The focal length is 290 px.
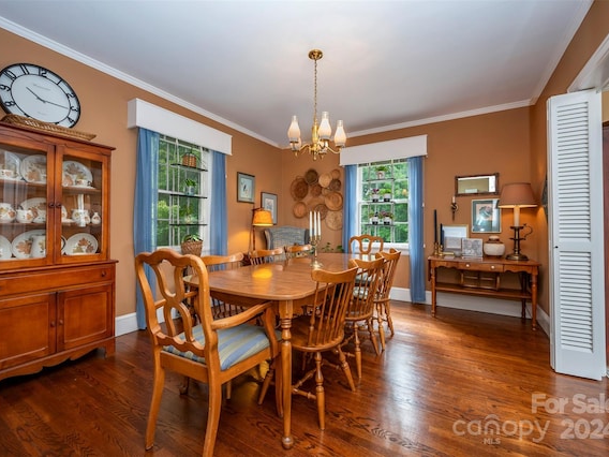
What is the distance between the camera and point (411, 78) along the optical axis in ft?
10.1

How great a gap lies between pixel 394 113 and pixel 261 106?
1.84 metres

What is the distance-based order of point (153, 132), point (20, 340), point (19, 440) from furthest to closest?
point (153, 132) → point (20, 340) → point (19, 440)

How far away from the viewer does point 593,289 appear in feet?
7.01

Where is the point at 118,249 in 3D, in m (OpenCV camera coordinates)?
(-1.95, 0.22, 2.96)

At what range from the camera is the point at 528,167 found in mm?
3686

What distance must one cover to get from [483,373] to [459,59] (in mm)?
2757

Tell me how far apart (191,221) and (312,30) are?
266 centimetres

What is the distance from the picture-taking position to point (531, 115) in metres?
3.61

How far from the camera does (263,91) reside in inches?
132

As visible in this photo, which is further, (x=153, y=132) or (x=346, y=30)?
(x=153, y=132)

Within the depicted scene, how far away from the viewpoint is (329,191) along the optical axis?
5.02 meters

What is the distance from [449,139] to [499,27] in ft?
6.29

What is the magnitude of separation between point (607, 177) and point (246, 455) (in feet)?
10.9

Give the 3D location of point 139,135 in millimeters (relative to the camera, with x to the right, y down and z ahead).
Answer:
(-1784, -1004, 3069)

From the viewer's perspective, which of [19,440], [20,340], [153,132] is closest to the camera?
[19,440]

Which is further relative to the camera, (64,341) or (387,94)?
(387,94)

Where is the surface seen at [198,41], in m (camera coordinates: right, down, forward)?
(-0.91, -1.61, 2.45)

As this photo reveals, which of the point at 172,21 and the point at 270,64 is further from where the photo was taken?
the point at 270,64

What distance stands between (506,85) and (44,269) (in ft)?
15.5

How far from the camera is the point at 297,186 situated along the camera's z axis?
210 inches

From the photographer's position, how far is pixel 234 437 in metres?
1.53

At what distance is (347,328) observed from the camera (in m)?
3.18
